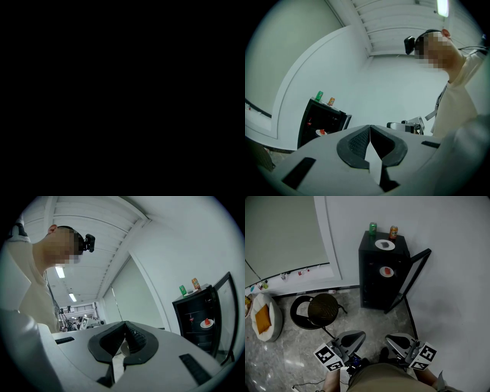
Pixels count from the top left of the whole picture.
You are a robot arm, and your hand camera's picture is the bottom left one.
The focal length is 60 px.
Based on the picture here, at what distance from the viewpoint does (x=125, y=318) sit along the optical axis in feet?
6.293

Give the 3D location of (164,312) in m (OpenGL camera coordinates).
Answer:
(0.657, -0.314, -0.821)

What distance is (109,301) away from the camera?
297.3 centimetres

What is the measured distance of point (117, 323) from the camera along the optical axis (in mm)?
97

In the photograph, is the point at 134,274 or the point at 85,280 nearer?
the point at 134,274

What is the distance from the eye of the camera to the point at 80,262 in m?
1.445

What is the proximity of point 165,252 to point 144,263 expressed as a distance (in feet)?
1.458

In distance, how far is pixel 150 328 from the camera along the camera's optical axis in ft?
0.254

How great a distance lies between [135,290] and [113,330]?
144.8cm

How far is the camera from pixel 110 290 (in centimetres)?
273.5

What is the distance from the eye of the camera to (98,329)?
0.238 feet

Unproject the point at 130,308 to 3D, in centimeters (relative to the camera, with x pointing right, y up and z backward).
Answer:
(17.1, -47.0, -170.4)

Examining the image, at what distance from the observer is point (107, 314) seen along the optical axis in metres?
3.318

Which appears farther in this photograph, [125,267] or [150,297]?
[125,267]

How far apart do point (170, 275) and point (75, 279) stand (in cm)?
297.7

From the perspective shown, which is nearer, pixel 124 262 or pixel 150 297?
pixel 150 297

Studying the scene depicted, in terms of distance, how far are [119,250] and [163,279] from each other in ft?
5.031
